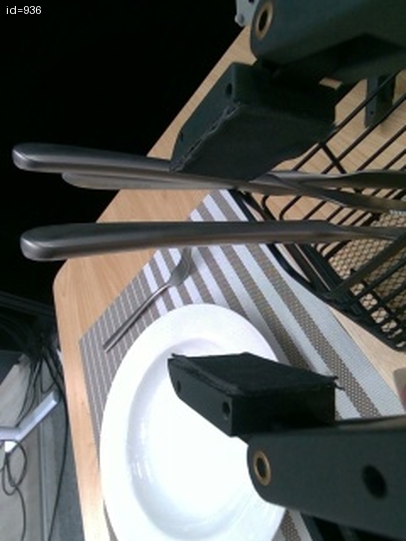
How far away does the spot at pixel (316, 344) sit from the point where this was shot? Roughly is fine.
27 cm.
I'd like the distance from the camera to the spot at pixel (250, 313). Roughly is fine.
32 cm.
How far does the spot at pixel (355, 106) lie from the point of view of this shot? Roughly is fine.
32 cm.
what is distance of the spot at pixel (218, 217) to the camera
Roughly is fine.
39 cm.
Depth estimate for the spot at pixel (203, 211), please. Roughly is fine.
42 cm.
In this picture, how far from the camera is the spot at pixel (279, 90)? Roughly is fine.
8 cm.
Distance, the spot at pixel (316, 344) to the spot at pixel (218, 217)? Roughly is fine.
18 cm.
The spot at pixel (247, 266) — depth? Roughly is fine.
34 cm.
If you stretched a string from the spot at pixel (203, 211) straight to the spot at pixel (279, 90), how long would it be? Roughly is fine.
34 cm.
